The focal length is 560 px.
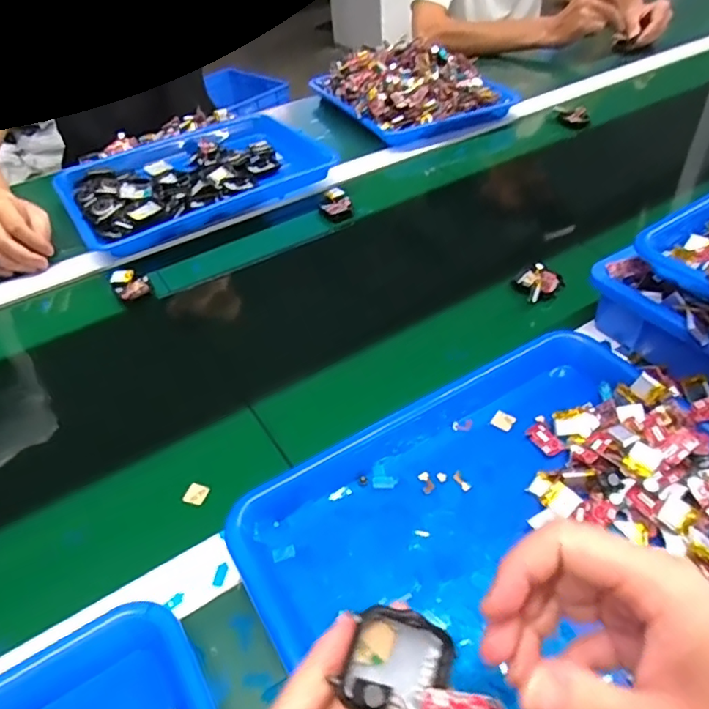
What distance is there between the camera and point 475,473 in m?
0.409

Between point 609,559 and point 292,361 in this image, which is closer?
point 609,559

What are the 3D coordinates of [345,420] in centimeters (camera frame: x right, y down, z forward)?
(-1.2, 8.5, 71.2)

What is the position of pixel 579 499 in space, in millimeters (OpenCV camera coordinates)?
(151, 97, 376)

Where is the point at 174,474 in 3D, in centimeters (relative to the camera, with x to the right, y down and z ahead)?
(-21.2, 14.1, 65.7)

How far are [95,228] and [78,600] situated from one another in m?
0.410

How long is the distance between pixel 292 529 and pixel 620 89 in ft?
3.598

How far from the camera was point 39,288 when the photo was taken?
626 millimetres

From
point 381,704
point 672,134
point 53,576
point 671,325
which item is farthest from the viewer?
point 672,134

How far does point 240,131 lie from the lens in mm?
828

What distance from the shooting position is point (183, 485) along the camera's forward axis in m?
0.660

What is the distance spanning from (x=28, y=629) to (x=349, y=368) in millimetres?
441

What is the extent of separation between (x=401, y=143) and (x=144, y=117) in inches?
16.78

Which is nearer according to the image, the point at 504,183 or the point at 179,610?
the point at 179,610

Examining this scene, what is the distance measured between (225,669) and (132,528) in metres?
0.344

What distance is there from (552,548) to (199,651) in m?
0.230

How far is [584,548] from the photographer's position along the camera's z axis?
212 millimetres

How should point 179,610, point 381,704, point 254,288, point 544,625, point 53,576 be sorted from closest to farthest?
1. point 381,704
2. point 544,625
3. point 179,610
4. point 53,576
5. point 254,288

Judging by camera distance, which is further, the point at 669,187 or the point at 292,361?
the point at 669,187

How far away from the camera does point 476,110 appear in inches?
32.09

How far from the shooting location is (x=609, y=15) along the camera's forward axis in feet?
3.149

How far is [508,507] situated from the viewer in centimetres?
38.8

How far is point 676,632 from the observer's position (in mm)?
194
